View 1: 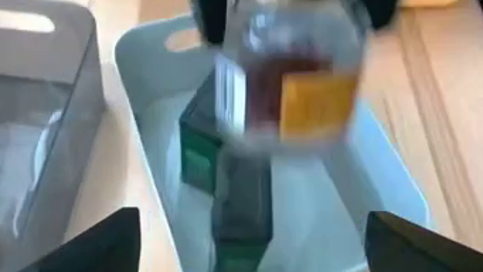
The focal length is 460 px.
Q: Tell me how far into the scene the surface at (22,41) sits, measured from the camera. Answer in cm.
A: 34.1 cm
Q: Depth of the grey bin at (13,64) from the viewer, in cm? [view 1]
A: 36.0 cm
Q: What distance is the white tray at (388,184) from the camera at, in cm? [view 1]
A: 27.5 cm
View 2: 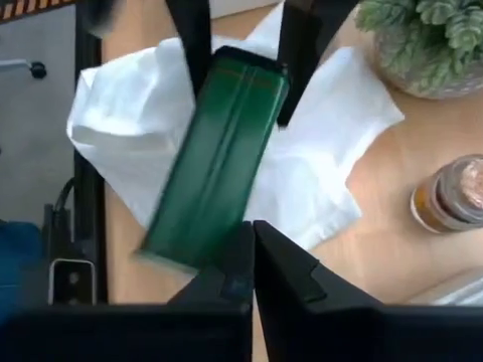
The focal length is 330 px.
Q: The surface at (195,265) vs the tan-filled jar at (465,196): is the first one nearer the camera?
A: Yes
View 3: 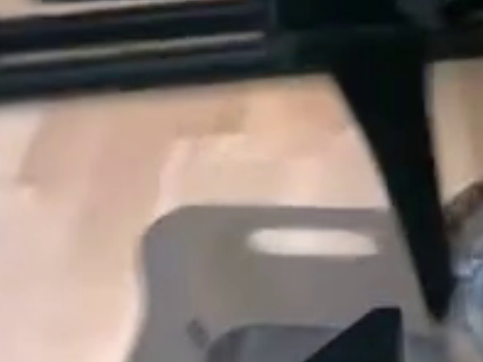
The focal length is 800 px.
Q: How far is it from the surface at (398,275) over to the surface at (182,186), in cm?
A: 18.1 cm
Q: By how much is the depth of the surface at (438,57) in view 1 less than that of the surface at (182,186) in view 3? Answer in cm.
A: 7.3 cm
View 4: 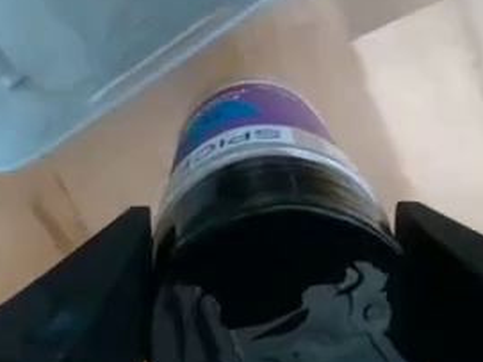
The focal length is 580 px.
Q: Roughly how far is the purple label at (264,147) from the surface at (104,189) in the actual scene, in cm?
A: 16.8 cm
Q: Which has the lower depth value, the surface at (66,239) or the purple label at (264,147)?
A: The purple label at (264,147)
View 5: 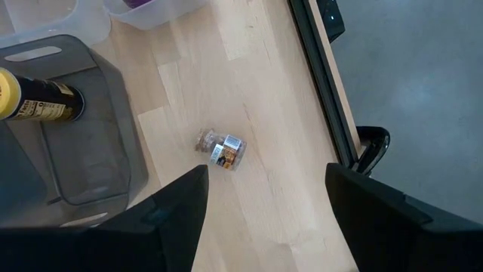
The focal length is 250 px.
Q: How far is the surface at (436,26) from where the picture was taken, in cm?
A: 119.5 cm
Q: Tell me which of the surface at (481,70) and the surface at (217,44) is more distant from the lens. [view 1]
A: The surface at (481,70)
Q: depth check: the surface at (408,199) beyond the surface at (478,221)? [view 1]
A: No
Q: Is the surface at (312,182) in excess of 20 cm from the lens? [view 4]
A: No
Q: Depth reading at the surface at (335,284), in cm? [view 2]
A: 6.6 cm
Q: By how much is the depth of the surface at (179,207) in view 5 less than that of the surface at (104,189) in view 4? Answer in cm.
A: 18.7 cm
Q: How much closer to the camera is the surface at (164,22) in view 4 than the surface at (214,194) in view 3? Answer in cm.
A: 25.7 cm
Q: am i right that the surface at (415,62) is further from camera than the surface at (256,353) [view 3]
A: No
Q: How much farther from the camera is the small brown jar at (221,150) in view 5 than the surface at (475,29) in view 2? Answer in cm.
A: 13.6 cm
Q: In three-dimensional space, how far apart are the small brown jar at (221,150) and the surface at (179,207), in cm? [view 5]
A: 22.3 cm
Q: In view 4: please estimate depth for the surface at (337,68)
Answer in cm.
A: 24.7 cm
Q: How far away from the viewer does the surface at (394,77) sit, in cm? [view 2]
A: 24.5 cm
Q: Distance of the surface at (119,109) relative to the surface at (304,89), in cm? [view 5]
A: 25.2 cm
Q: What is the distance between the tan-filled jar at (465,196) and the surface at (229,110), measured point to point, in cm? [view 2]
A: 14.4 cm
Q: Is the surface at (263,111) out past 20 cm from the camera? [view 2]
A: No
